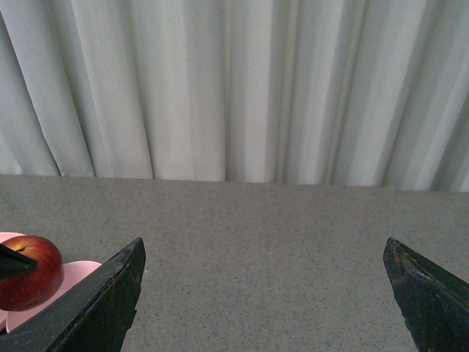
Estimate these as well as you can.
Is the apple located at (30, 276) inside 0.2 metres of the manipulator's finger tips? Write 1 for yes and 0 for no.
0
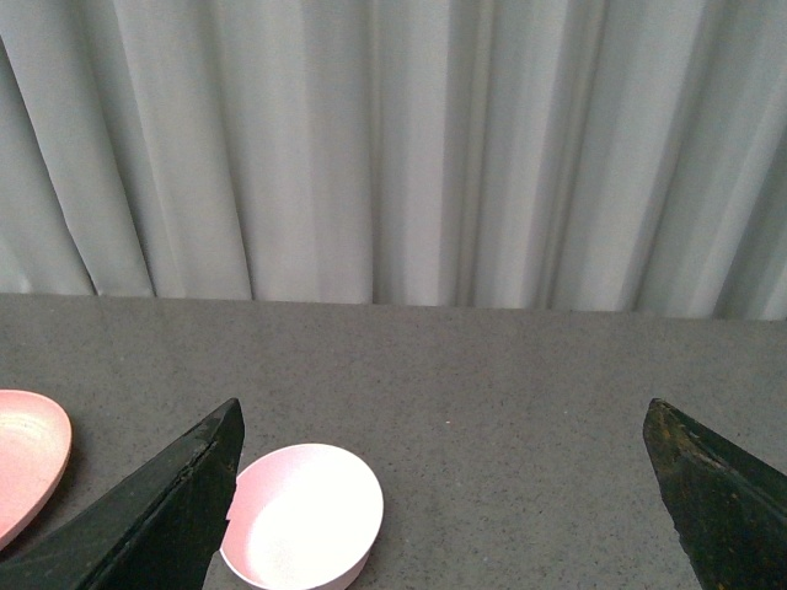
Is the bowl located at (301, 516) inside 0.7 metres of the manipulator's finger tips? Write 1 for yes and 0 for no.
1
